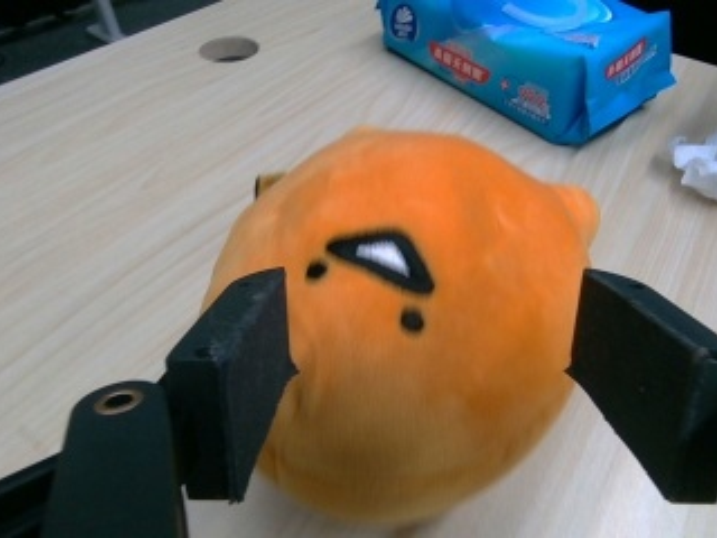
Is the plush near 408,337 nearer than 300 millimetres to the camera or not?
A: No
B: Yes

B

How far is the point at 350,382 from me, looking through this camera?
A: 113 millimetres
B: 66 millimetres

A

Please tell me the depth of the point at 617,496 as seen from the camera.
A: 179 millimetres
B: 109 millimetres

A

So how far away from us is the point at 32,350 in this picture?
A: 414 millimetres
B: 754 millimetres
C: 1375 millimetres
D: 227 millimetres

D

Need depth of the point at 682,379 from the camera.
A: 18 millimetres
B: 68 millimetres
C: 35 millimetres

B

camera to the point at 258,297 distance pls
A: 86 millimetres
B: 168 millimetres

A

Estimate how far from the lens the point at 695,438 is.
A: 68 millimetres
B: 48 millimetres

A

